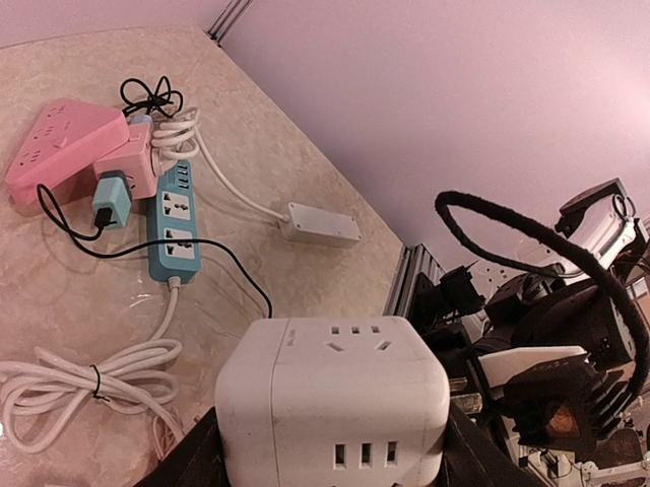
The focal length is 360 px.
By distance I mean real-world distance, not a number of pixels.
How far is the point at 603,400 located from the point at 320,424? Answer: 0.097 m
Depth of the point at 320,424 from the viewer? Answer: 0.074 m
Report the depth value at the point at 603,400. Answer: 0.088 m
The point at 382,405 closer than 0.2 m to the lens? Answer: Yes
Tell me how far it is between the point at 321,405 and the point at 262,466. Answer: 0.024 m
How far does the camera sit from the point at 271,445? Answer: 0.075 m
